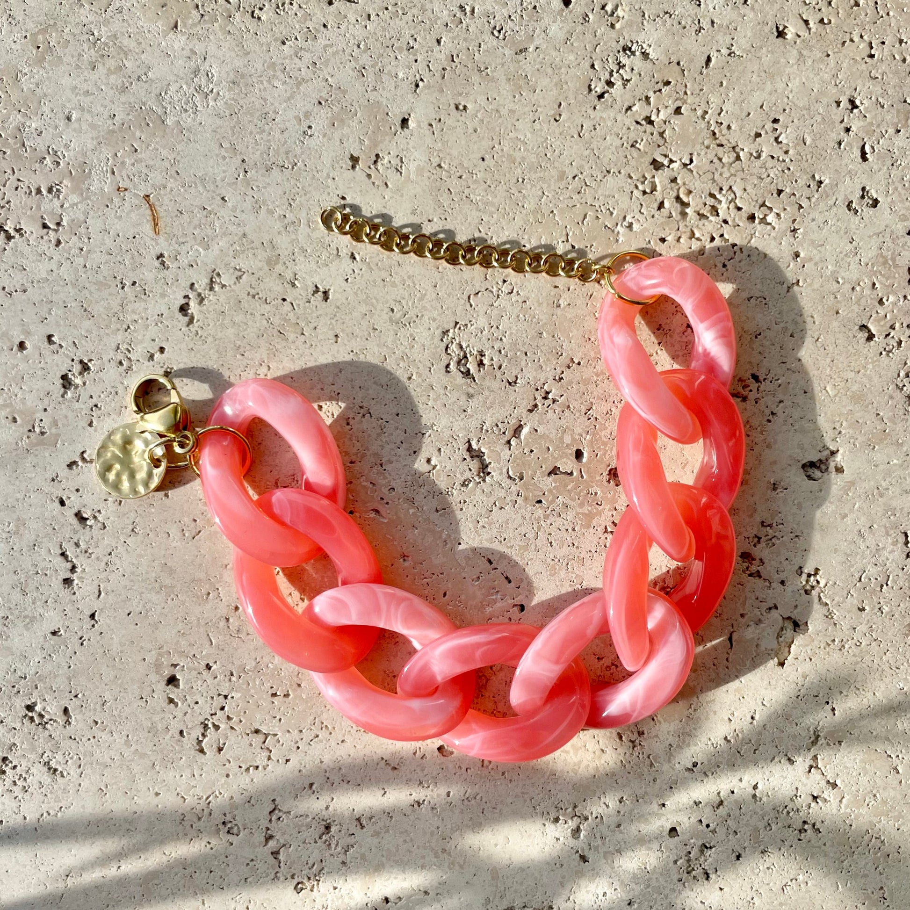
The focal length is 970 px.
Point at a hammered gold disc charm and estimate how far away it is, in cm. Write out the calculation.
Pixel: (129, 461)
Endpoints: (127, 423), (131, 499)
Span in the image = √((131 - 127)² + (499 - 423)²) = 76 px
Actual span ≈ 1.5 cm
Depth = focal length · actual span / span in the image = 970 · 1.5 / 76 = 19.1 cm
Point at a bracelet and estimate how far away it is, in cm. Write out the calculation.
Pixel: (406, 614)
Endpoints: (115, 491), (729, 505)
Span in the image = √((729 - 115)² + (505 - 491)²) = 614 px
Actual span ≈ 11.5 cm
Depth = focal length · actual span / span in the image = 970 · 11.5 / 614 = 18.2 cm
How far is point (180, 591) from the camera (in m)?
0.196
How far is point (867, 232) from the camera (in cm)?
19.3
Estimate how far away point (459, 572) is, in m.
0.195
